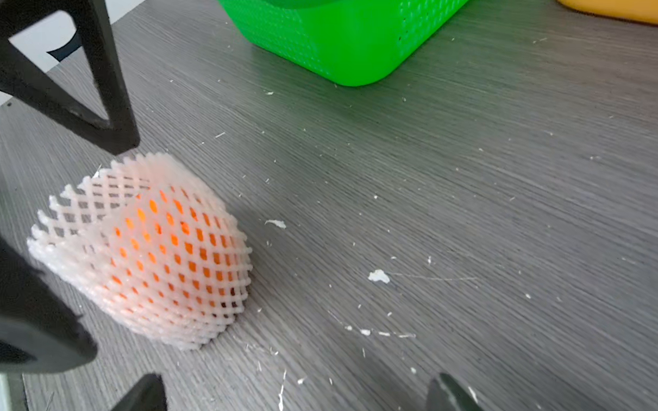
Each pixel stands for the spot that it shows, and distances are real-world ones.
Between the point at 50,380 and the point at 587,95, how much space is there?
36.4 centimetres

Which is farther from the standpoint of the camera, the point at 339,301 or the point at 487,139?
the point at 487,139

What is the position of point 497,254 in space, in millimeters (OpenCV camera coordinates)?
(82, 22, 189)

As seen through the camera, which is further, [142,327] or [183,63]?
[183,63]

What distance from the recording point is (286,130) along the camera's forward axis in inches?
11.21

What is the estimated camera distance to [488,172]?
21.6cm

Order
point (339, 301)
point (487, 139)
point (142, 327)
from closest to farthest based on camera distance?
point (142, 327)
point (339, 301)
point (487, 139)

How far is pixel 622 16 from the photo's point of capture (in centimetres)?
24.8

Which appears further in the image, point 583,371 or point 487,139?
point 487,139

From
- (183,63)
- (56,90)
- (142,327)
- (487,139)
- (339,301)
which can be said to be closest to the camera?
(56,90)

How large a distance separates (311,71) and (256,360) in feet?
0.713

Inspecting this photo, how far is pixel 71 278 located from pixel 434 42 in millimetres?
285

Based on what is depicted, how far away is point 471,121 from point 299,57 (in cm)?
14.6

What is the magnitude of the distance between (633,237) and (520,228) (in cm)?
4.4

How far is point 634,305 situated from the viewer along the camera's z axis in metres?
0.163

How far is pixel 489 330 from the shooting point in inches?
6.76

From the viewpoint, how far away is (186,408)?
18.7 centimetres

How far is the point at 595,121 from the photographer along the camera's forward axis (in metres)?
0.215

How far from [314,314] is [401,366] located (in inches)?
1.92

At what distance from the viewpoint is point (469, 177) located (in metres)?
0.217

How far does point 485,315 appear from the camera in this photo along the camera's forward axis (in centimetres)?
17.6

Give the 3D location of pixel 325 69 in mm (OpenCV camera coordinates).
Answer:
(-4, -100, 279)

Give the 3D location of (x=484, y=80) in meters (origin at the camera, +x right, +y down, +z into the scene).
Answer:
(0.106, -0.081, 0.256)
